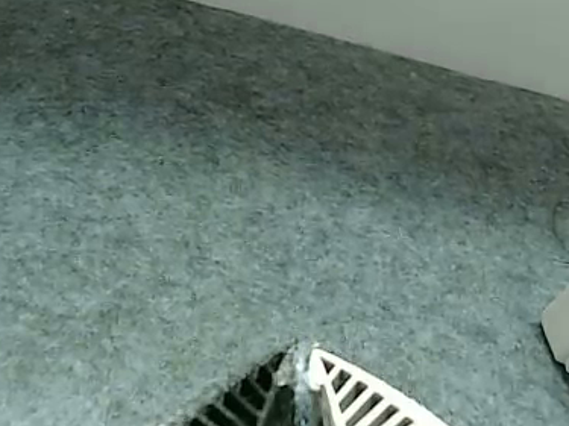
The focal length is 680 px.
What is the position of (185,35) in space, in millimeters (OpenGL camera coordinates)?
(-41, 74, -299)

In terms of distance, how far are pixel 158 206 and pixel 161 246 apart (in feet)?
0.06

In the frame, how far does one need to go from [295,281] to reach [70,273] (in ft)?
0.22

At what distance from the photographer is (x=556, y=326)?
0.22 meters

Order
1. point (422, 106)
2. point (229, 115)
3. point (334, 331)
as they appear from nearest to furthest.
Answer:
1. point (334, 331)
2. point (229, 115)
3. point (422, 106)

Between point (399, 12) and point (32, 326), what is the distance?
21.1 cm

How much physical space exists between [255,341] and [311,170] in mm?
81

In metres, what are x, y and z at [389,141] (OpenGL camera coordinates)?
(0.043, 0.029, -0.282)

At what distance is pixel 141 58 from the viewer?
282 mm

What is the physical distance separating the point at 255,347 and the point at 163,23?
16.1cm

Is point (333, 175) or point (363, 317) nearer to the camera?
point (363, 317)

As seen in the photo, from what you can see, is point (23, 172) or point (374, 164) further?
point (374, 164)

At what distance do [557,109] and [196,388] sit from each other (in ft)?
0.76

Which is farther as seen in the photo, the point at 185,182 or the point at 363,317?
the point at 185,182

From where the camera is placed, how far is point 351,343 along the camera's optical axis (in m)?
0.21

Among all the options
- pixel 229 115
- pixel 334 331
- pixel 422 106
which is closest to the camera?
pixel 334 331

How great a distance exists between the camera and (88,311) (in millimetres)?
198

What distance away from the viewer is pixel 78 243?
213 millimetres

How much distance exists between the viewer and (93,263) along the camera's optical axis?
209 mm

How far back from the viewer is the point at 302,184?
254 mm

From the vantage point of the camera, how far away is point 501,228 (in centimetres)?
26.2

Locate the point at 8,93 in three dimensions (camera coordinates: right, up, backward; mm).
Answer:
(-95, 41, -251)

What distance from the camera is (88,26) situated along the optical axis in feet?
0.94
